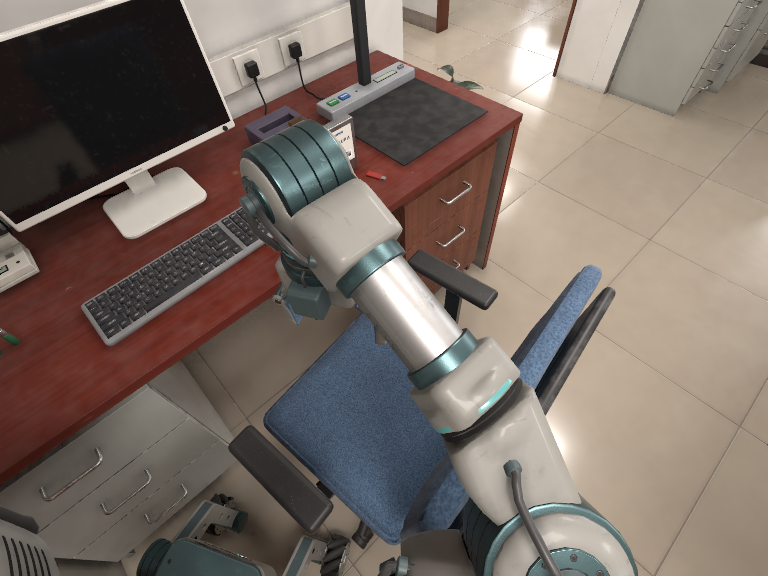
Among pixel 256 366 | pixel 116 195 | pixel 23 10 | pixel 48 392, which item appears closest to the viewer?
pixel 48 392

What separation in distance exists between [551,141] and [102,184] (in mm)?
2234

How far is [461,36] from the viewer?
10.504 feet

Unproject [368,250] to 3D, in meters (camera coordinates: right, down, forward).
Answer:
(-0.010, -0.025, 0.269)

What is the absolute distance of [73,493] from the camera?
0.869 metres

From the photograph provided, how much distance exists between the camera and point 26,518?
43.7cm

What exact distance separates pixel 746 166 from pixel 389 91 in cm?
204.9

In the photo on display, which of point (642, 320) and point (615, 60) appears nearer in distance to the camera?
point (642, 320)

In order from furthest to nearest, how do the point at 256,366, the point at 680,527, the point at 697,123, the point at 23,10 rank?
1. the point at 697,123
2. the point at 256,366
3. the point at 680,527
4. the point at 23,10

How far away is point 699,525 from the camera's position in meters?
1.196

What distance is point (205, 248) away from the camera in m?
0.927

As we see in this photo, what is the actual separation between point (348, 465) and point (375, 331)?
0.594 meters

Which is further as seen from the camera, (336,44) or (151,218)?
(336,44)

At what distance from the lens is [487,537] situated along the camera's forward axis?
0.255 metres

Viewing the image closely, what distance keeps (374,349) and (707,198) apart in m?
1.961

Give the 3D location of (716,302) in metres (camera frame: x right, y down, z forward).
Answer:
(1.358, 0.059, 1.641)

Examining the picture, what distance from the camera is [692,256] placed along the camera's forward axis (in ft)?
5.861

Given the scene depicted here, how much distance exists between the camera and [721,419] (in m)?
1.371

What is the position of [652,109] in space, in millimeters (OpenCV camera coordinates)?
(1647, -1095, 2465)

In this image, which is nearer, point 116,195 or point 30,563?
point 30,563

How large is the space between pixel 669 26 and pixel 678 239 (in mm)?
1249

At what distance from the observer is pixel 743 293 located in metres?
1.659

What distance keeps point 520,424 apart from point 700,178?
2.485 m
